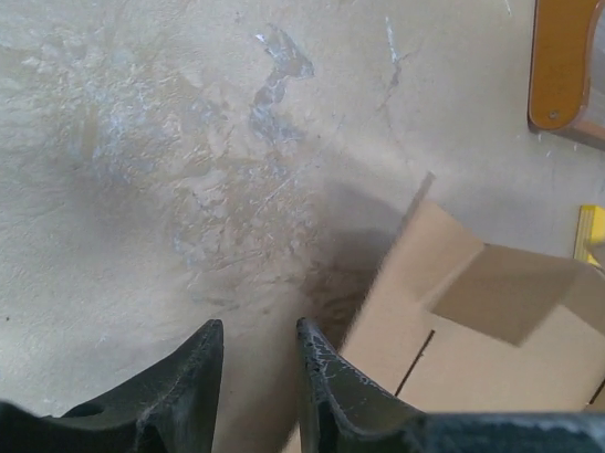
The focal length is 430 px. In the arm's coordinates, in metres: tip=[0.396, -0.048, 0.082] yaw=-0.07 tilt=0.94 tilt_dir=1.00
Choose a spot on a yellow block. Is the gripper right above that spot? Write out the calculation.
Yellow block: pixel (593, 216)
Going straight down, the gripper lands at: (185, 305)
Error right in the image ≈ 0.419 m
Error up in the image ≈ 0.055 m
Image right, in the arm's axes = (cos(yaw), sin(yaw)) = (cos(-0.07), sin(-0.07)) = (0.998, -0.070)
Image up, in the arm's axes = (-sin(yaw), cos(yaw)) = (0.070, 0.998)
Move = error right × image right + error up × image up = 0.419 × (0.998, -0.070) + 0.055 × (0.070, 0.998) = (0.422, 0.026) m
Target = tip + move = (0.396, -0.048) + (0.422, 0.026) = (0.818, -0.022) m
Distance to move = √(0.422² + 0.026²) = 0.423 m
Lined up (within 0.02 m)? 0.423 ≥ 0.02, so no
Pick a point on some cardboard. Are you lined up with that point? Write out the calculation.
Cardboard: pixel (470, 325)
Going straight down, the gripper lands at: (185, 305)
Error right in the image ≈ 0.124 m
Error up in the image ≈ -0.011 m
Image right, in the arm's axes = (cos(yaw), sin(yaw)) = (cos(-0.07), sin(-0.07)) = (0.998, -0.070)
Image up, in the arm's axes = (-sin(yaw), cos(yaw)) = (0.070, 0.998)
Move = error right × image right + error up × image up = 0.124 × (0.998, -0.070) + (-0.011) × (0.070, 0.998) = (0.123, -0.020) m
Target = tip + move = (0.396, -0.048) + (0.123, -0.020) = (0.519, -0.068) m
Distance to move = √(0.123² + (-0.020)²) = 0.125 m
Lined up (within 0.02 m)? 0.125 ≥ 0.02, so no
